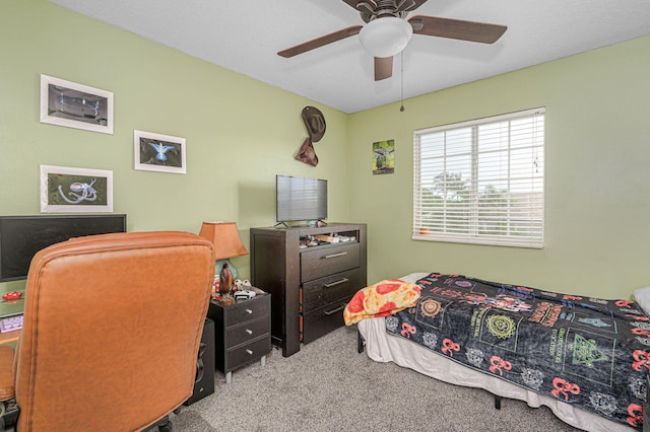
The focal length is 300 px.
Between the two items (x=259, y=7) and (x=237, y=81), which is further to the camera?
(x=237, y=81)

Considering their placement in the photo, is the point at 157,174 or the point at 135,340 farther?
the point at 157,174

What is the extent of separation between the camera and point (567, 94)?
105 inches

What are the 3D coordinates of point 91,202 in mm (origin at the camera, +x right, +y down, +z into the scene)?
(-1627, -96, 2062)

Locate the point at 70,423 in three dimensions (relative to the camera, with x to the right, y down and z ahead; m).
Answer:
(-0.77, 0.63, 0.90)

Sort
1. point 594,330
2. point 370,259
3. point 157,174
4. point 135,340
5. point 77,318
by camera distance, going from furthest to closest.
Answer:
1. point 370,259
2. point 157,174
3. point 594,330
4. point 135,340
5. point 77,318

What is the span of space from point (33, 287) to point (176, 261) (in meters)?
0.35

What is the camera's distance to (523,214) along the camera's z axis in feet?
9.57

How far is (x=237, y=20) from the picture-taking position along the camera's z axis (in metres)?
2.13

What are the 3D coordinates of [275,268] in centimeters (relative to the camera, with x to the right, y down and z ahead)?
(-46, 48, 273)

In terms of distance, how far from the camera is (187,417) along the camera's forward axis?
185 centimetres

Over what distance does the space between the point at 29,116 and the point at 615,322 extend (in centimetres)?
395

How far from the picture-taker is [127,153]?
2.25 m

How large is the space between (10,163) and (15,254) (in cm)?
59

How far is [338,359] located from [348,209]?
86.5 inches

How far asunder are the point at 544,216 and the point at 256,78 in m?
3.16

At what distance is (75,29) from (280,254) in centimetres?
218

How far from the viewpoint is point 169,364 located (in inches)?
44.9

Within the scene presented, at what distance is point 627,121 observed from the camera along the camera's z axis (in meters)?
2.43

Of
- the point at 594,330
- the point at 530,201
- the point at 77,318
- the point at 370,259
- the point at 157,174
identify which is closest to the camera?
the point at 77,318

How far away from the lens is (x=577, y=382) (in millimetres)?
1676

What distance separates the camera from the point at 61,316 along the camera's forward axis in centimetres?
80

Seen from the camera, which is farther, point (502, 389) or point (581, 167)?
point (581, 167)
